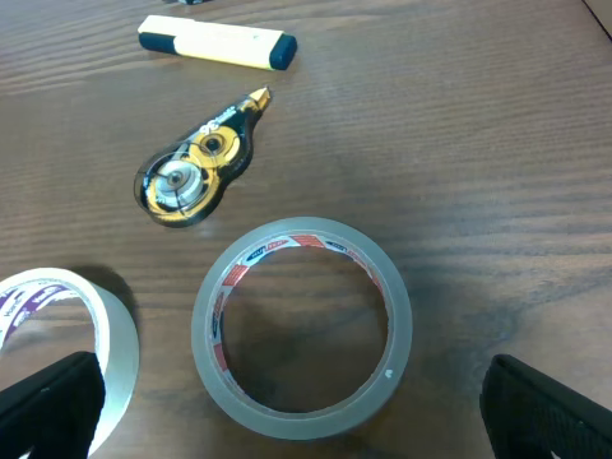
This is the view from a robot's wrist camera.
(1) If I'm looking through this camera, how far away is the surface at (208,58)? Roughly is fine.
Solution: 27 centimetres
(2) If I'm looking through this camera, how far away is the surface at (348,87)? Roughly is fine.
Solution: 24 centimetres
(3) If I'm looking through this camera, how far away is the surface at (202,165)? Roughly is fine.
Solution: 22 centimetres
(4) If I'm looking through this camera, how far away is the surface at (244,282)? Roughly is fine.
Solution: 20 centimetres
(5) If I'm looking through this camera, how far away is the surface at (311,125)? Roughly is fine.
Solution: 24 centimetres
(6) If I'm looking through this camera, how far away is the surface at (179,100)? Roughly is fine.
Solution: 27 centimetres
